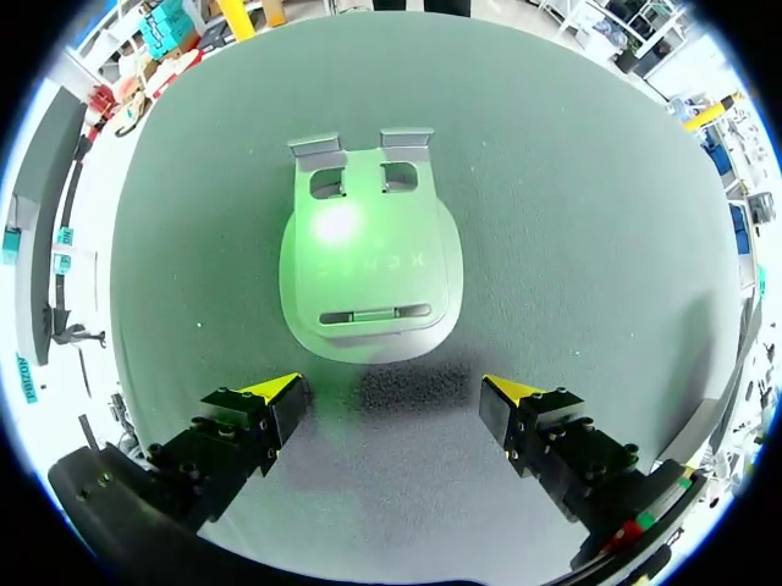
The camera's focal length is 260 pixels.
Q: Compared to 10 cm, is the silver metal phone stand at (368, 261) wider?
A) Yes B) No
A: B) No
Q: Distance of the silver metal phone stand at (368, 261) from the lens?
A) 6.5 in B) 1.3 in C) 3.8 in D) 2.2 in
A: C) 3.8 in
